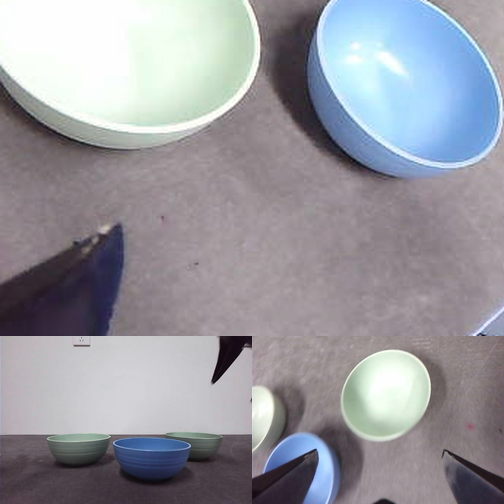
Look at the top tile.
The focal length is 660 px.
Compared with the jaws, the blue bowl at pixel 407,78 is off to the right.
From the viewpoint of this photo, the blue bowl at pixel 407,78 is 19 inches away.
